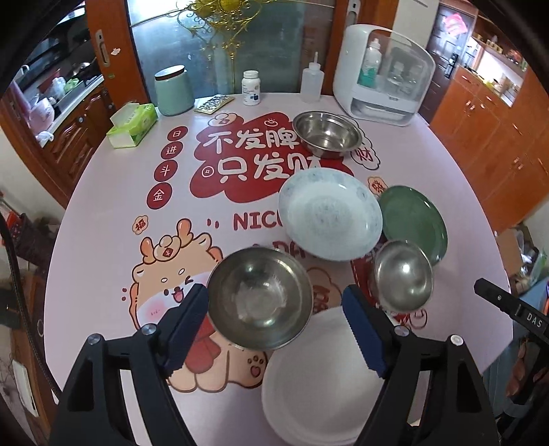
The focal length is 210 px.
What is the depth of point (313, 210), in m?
0.35
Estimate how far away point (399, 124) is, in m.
0.52
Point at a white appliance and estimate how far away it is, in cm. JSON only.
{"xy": [393, 100], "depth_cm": 42.5}
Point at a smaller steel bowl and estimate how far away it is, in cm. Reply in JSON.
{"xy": [328, 135], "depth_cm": 44.8}
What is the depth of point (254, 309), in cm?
25.4
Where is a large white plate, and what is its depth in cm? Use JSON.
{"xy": [330, 214], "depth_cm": 35.2}
